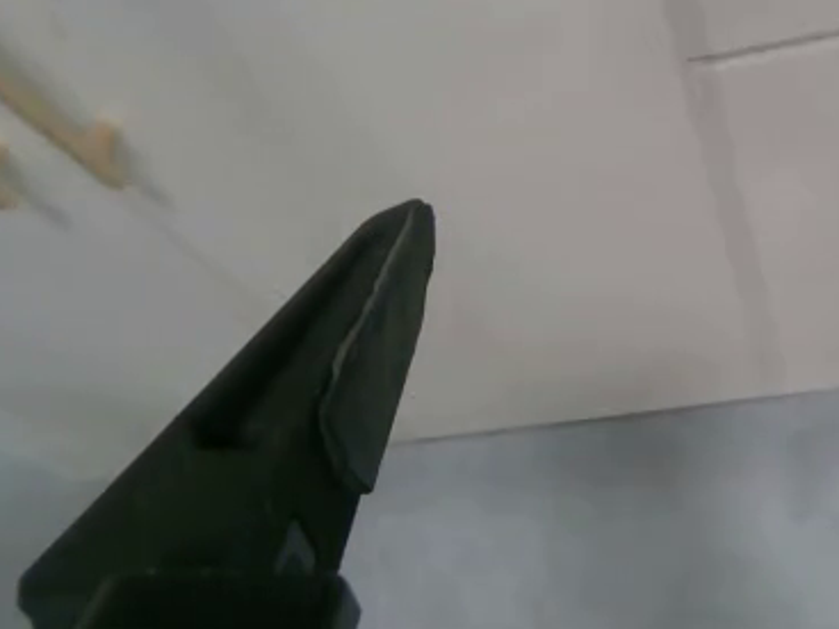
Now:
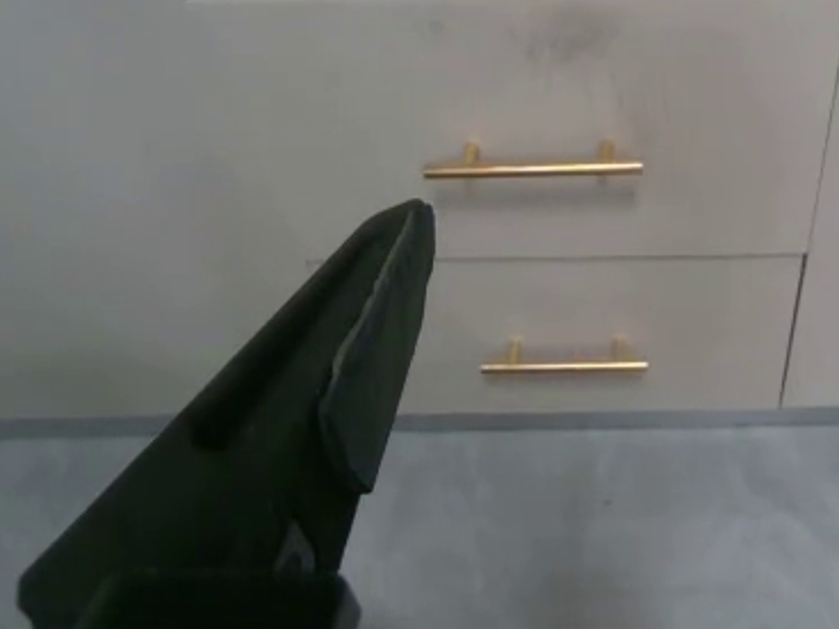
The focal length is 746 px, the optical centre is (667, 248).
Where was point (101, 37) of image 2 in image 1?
[611, 117]
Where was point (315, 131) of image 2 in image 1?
[804, 165]
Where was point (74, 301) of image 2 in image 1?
[521, 350]
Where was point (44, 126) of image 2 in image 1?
[535, 206]
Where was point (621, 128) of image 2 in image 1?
out of view
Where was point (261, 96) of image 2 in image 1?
[757, 143]
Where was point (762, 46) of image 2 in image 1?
out of view
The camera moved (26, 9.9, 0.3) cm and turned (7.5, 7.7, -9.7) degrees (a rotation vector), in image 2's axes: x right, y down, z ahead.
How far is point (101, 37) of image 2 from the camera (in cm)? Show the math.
Match in image 1: (611, 117)
Lens distortion: small
Without the rotation = (611, 117) rotated by (-7.5, -7.7, 9.7) degrees = (525, 198)
Disparity in x = 525 − 101 = 424 px
Pixels from centre = 525 − 667 = -142 px
Depth = (focal length × move right − pixels from centre × move ahead) / disparity = (746 × 26 − (-142) × 0.3) / 424 = (19396 − (-42.6)) / 424 = 19438.6 / 424 = 45.8 cm
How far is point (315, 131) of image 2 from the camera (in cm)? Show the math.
Match in image 1: (804, 165)
Lens distortion: small
Without the rotation = (804, 165) rotated by (-7.5, -7.7, 9.7) degrees = (706, 279)
Disparity in x = 706 − 315 = 391 px
Pixels from centre = 706 − 667 = 39 px
Depth = (focal length × move right − pixels from centre × move ahead) / disparity = (746 × 26 − 39 × 0.3) / 391 = (19396 − 11.7) / 391 = 19384.3 / 391 = 49.6 cm
